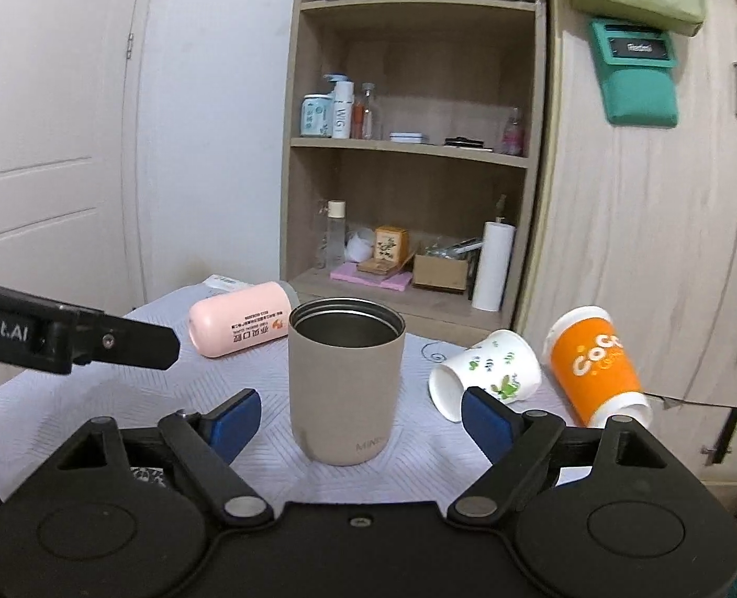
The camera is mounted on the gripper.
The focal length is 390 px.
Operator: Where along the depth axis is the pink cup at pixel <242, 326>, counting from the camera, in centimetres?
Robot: 36.9 centimetres, roughly.
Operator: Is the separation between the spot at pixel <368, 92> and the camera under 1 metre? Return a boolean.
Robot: True
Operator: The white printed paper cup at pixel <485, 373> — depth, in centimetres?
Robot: Roughly 30.3 centimetres.
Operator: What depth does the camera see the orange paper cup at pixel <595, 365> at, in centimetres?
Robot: The depth is 30.6 centimetres.
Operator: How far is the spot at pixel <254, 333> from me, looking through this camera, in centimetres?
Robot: Looks like 38.0 centimetres.
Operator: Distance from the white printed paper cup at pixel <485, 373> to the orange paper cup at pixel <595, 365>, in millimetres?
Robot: About 110 millimetres, straight-line.
